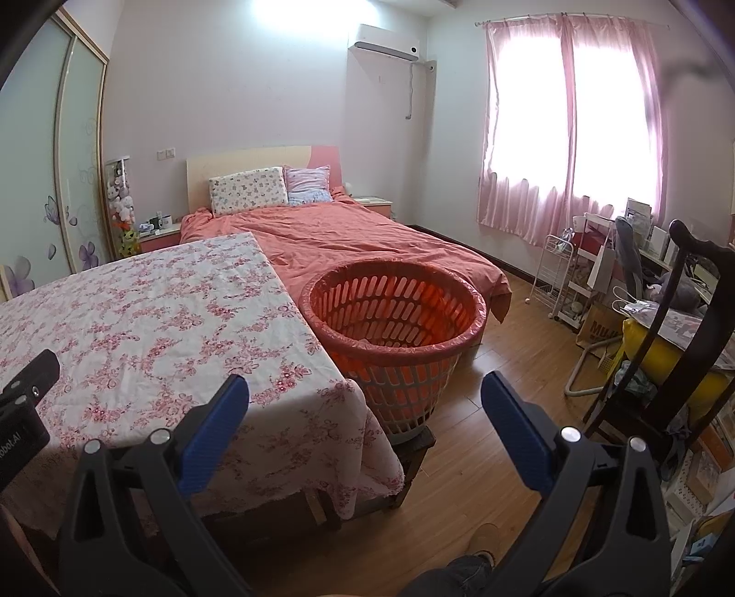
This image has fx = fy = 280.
the coral-covered bed seen at (367, 234) to the orange slatted basket seen at (395, 330) dist - 4 ft
closer: the coral-covered bed seen at (367, 234) or the orange slatted basket seen at (395, 330) - the orange slatted basket
the surface at (231, 335) ↔ the surface at (293, 130) distance - 9 ft
measured depth of the surface at (293, 130) - 8 ft
camera depth of the surface at (419, 332) - 2 ft
depth of the surface at (231, 335) - 1 ft
range offset the surface at (382, 87) behind the surface at (408, 518) - 6 ft
Distance (the surface at (408, 518), the surface at (274, 132)) - 10 ft
